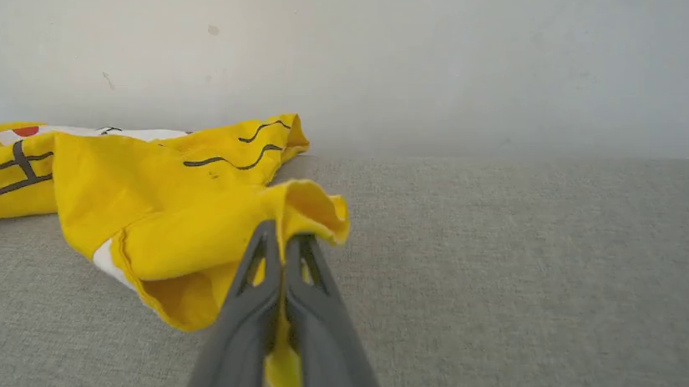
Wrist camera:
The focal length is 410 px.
1. How much more remote from the camera is the pale wall at <337, 7> than the spot at pixel <12, 226>, in mm?
71 millimeters
2. What's the z-distance of the spot at pixel <492, 210> from the camera, in mm?
257 millimeters
3. How far into the scene is the spot at pixel <566, 84>, counting from the camera, in mm?
366 millimeters
4. is the spot at pixel <452, 146> more distant from the lens than the spot at pixel <312, 62>
Yes
5. The spot at pixel <444, 319> — depth, in mm?
202 millimeters
6. Find the depth of the spot at pixel <495, 252>. [mm]
233 millimeters
7. Quick check: how far is the spot at pixel <566, 84> from the pale wall at <337, 7>, in mm?
202 millimeters
